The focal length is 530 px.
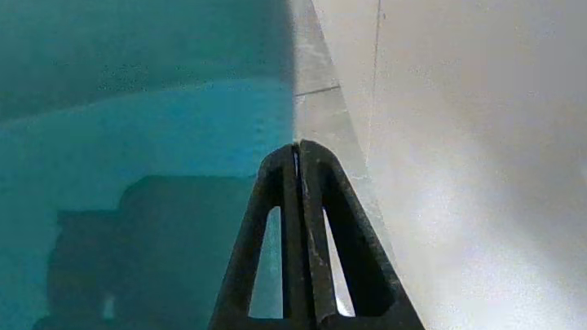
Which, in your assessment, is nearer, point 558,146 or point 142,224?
point 142,224

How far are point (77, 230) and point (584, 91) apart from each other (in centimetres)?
25.2

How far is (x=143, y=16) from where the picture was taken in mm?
248

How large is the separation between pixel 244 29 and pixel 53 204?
0.387 feet

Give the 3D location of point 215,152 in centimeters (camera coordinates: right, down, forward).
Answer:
(-3.4, -0.5, 22.6)

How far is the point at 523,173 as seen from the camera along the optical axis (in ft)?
1.180

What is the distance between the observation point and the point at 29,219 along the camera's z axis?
0.206 m

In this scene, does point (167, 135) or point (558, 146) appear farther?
point (558, 146)

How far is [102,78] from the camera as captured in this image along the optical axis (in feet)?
0.773

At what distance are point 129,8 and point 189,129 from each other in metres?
0.072

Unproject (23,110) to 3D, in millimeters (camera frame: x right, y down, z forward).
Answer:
(-121, -25, 227)

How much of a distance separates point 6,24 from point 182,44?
0.086 m

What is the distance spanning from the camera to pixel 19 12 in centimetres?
24.5

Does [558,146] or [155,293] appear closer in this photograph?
[155,293]

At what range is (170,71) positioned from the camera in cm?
23.9

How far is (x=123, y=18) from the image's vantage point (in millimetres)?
247

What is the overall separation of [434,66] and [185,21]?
11.91 inches

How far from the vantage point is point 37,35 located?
241mm

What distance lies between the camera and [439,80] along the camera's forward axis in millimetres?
482

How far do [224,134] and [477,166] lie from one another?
27.0 centimetres

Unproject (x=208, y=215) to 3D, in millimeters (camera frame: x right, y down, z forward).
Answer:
(-35, 21, 212)
